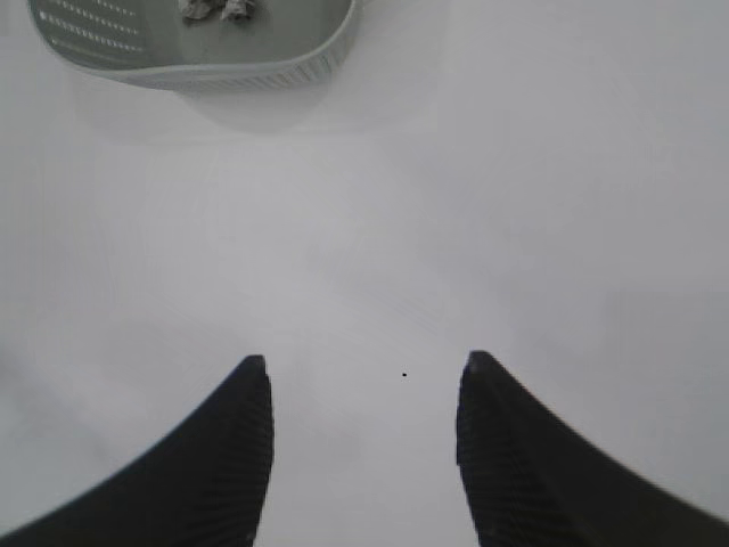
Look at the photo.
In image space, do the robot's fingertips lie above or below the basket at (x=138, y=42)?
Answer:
below
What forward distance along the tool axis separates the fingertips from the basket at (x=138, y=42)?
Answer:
24.4 centimetres
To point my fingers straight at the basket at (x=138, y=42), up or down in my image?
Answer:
up
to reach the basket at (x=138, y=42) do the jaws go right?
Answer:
no
